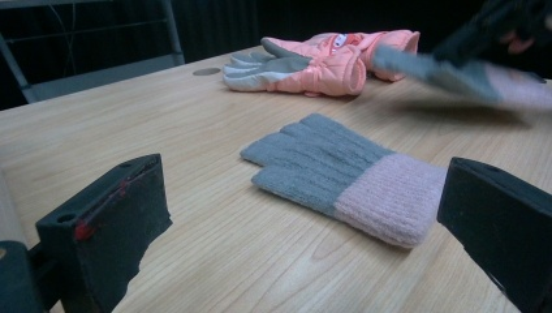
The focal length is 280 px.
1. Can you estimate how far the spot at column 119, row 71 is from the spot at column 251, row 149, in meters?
1.589 metres
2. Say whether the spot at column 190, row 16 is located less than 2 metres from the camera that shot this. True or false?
true
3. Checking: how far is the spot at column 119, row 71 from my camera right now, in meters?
1.522 metres
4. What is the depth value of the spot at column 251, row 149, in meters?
0.247 metres
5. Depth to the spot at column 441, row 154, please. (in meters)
0.241 metres
